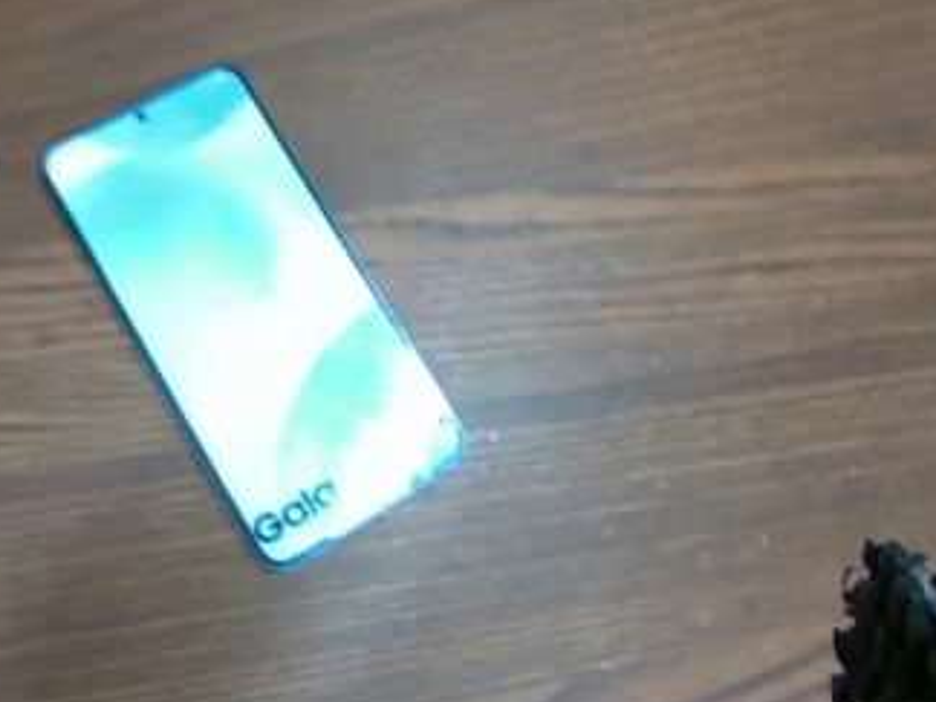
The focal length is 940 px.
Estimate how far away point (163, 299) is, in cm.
30.3
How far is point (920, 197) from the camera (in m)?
0.360
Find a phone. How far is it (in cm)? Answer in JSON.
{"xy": [249, 313], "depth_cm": 30.5}
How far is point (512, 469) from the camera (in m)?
0.313
